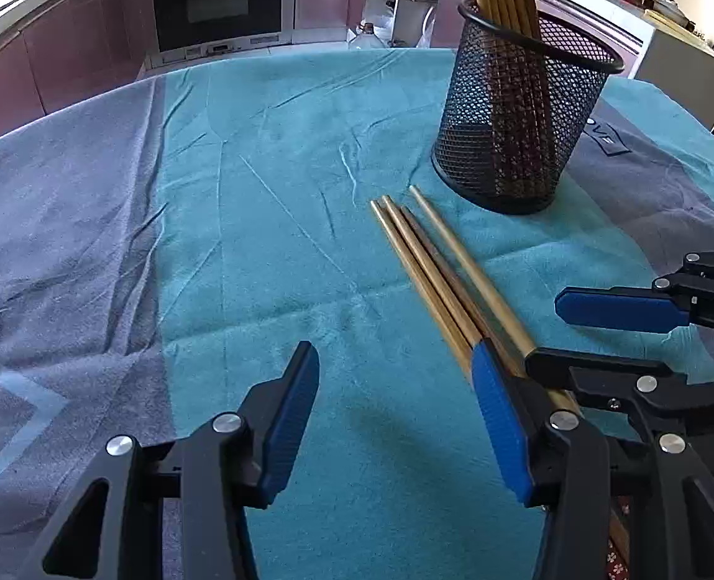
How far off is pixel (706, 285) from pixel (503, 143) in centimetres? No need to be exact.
12 cm
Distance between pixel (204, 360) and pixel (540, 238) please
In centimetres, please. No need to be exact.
17 cm
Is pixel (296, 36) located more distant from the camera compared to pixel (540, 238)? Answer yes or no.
yes
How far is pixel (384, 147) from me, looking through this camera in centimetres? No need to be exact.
22 cm
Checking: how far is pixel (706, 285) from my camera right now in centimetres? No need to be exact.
11 cm
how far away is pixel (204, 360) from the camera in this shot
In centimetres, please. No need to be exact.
14 cm
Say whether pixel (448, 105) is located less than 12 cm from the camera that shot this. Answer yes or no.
no
